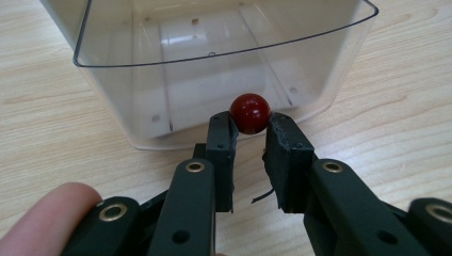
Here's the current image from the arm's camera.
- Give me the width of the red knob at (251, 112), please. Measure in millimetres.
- 17 millimetres
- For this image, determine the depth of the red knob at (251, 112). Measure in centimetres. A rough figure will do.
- 10 centimetres
